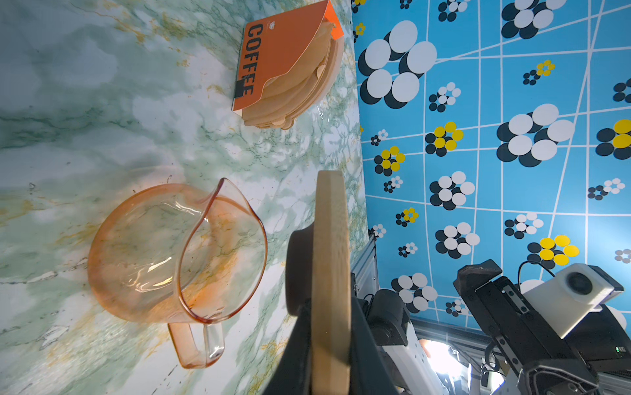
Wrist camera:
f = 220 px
- Depth to the point at x=385, y=214, please. (Unit: inches) Leave out the unit.
= 29.1
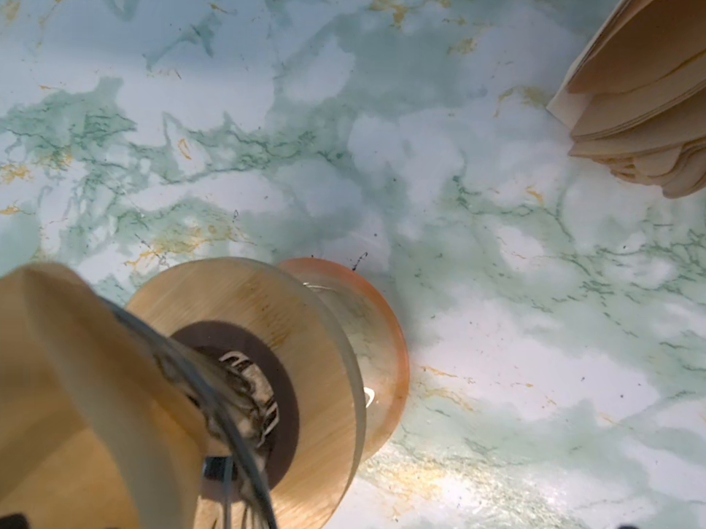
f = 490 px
- Depth to the point at x=53, y=257, please. (Unit: inches) Leave out the unit.
= 12.5
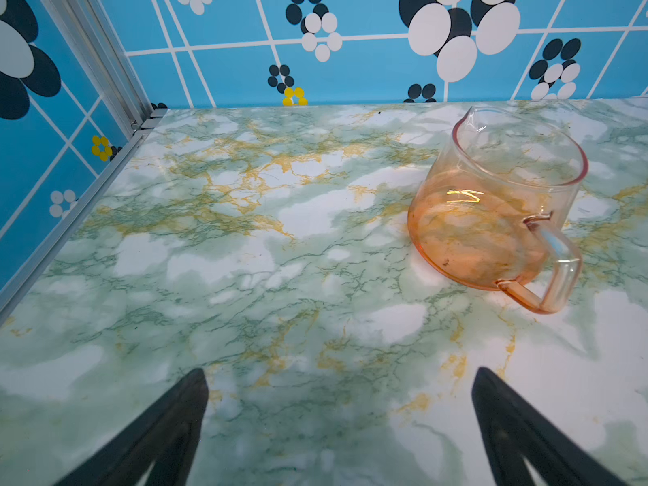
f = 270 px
- Depth to the point at x=187, y=289, please. (Unit: inches) Leave out the unit.
= 8.4
